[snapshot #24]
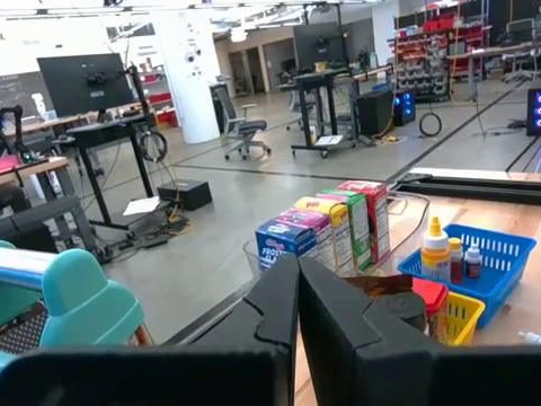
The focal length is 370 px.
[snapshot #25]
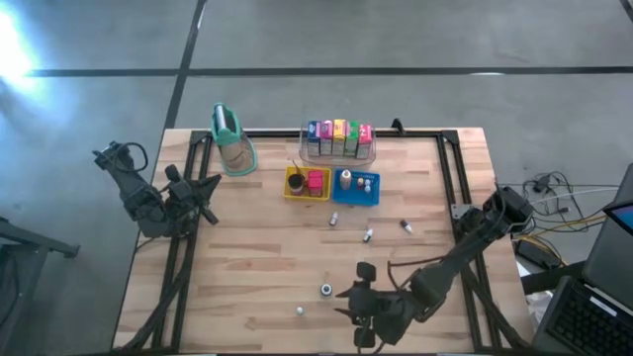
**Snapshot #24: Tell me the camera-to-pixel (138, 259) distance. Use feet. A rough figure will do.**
roughly 8 feet

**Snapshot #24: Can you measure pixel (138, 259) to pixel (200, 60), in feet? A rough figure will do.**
roughly 9 feet

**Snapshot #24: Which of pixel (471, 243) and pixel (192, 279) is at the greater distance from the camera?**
pixel (192, 279)

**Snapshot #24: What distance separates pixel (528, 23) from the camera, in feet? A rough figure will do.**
roughly 13 feet

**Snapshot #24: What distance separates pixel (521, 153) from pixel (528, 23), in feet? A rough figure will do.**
roughly 7 feet

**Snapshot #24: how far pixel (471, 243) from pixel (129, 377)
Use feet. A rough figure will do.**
roughly 2 feet

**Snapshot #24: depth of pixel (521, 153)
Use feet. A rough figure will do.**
roughly 9 feet

